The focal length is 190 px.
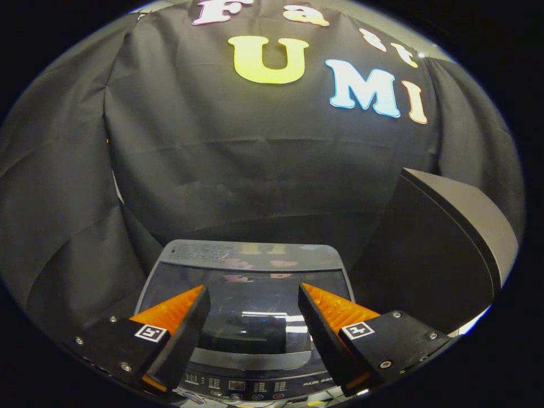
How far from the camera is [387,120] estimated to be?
65.6cm

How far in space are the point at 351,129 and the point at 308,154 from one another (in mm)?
239

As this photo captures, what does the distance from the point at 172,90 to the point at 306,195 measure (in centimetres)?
73.4

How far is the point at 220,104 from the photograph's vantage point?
56.7cm

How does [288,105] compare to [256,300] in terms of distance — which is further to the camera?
[288,105]

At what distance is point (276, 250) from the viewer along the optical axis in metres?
0.362

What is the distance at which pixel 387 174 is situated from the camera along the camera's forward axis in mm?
789

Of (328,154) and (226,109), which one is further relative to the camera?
(328,154)

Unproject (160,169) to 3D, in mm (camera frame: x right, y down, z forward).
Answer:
(-405, -150, 581)

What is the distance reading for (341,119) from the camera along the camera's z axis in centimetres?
66.9

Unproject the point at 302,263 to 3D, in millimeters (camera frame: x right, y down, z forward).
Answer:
(61, 130, 337)

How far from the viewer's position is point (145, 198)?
604mm

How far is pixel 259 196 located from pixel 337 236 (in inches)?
19.25

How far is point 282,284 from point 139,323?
0.898ft

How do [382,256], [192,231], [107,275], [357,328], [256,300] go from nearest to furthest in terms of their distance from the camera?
[357,328] → [256,300] → [382,256] → [107,275] → [192,231]

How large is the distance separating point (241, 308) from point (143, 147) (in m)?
0.643

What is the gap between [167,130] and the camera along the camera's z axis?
53.0 cm

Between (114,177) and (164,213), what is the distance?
27.5cm

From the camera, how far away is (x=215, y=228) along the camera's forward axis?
779 mm

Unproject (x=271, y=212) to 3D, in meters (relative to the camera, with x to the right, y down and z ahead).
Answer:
(-0.003, 0.041, 0.817)

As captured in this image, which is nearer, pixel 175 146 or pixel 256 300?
pixel 256 300

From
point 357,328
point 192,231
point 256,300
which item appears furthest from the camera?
point 192,231

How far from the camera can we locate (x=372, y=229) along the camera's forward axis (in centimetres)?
94.3
